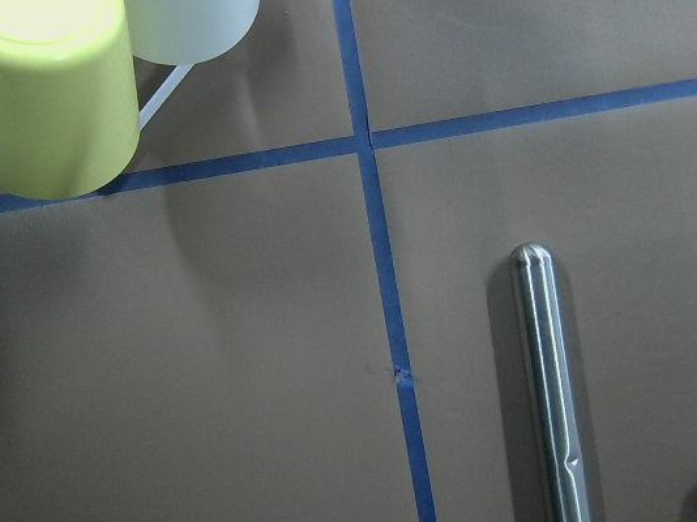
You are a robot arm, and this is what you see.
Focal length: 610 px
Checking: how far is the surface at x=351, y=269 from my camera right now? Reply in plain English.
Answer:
From the lens, the surface at x=351, y=269 is about 0.341 metres away.
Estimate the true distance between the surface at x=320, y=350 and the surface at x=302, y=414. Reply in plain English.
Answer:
Measured point to point, the surface at x=320, y=350 and the surface at x=302, y=414 are 0.037 metres apart.
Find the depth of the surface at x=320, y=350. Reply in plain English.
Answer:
The photo places the surface at x=320, y=350 at a depth of 0.342 metres.
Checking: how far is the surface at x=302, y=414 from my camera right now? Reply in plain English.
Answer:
From where the picture was taken, the surface at x=302, y=414 is about 0.343 metres away.
